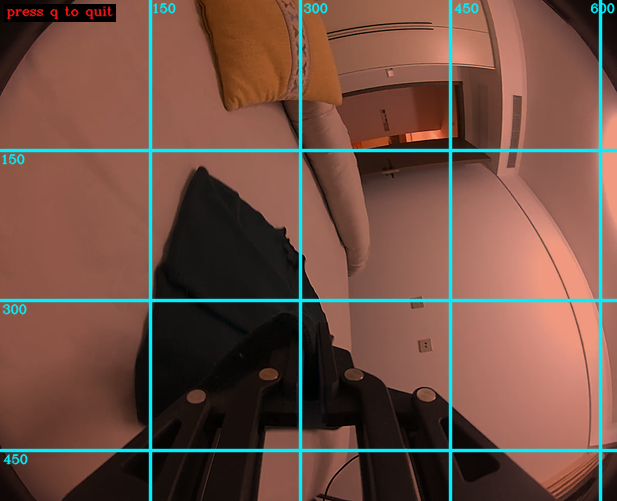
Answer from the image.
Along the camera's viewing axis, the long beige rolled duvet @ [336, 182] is eighty-one centimetres out.
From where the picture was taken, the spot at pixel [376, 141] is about three hundred forty-eight centimetres away.
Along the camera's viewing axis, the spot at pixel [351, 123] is three hundred centimetres out.
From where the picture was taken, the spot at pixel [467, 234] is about one hundred sixty-four centimetres away.
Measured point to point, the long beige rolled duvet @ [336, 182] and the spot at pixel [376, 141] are three hundred forty centimetres apart.
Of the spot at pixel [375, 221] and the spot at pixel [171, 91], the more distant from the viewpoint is the spot at pixel [375, 221].
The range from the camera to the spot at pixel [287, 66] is thirty-six centimetres.
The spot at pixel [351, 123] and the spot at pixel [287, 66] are three hundred twenty-one centimetres apart.
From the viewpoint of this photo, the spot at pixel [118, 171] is fifteen centimetres away.
